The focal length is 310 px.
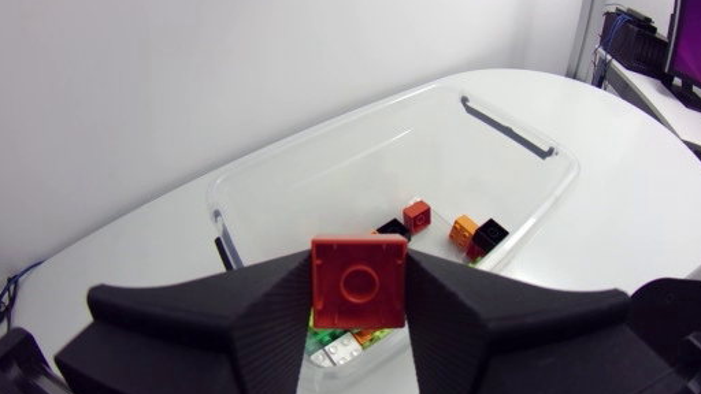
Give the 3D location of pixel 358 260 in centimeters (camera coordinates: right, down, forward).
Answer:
(0.2, 2.1, 10.1)

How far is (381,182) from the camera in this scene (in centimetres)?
34.5

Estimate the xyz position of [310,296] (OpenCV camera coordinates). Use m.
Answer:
(-0.013, 0.032, 0.097)

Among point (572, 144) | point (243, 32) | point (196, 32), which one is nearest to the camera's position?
point (196, 32)

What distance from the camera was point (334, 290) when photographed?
0.102 m

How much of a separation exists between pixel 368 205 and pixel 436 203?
0.368 feet

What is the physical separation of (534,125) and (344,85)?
409mm

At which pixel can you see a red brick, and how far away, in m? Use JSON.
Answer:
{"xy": [360, 279], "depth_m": 0.101}

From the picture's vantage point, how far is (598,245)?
0.347 metres

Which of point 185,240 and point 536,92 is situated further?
point 536,92

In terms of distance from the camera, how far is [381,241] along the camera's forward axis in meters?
0.100

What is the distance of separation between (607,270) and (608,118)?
49.5 centimetres

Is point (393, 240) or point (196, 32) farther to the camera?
point (196, 32)

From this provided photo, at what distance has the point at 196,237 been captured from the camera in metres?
0.421

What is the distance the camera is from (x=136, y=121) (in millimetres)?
393

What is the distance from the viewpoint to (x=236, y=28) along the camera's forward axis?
401mm

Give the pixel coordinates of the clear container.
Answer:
(536,156)

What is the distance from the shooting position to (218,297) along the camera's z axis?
0.053 m

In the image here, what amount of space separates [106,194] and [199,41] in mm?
311
